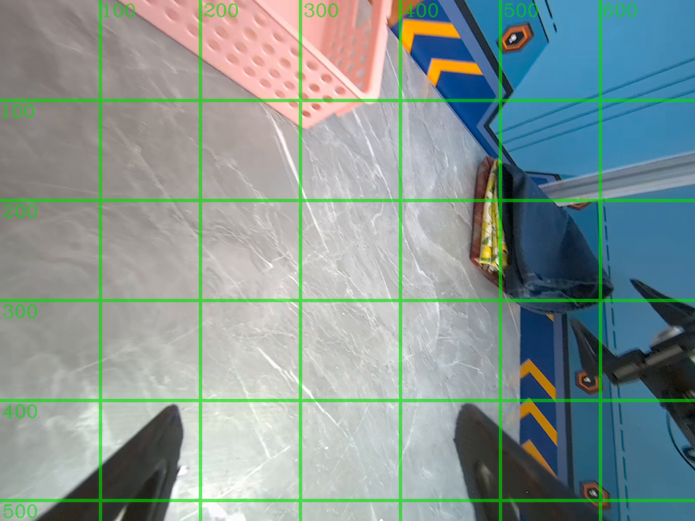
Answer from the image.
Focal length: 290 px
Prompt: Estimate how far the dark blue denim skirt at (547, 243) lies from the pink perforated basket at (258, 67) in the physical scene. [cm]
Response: 54.0 centimeters.

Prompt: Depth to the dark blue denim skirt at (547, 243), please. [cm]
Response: 54.4 centimeters.

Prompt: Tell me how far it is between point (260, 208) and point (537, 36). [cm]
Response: 48.5 centimeters.

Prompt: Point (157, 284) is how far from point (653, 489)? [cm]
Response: 85.7 centimeters.

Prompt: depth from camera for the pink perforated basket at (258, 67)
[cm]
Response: 21.8 centimeters.

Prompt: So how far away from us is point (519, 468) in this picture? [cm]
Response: 7.5 centimeters.

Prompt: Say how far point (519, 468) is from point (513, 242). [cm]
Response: 50.4 centimeters.

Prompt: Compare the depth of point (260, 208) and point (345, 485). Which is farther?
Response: Point (345, 485).

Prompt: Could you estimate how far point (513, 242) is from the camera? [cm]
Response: 51.5 centimeters.

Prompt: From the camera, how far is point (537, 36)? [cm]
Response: 45.1 centimeters.

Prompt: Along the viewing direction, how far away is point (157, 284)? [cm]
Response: 19.1 centimeters.

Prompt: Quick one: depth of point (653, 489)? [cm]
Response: 57.9 centimeters.

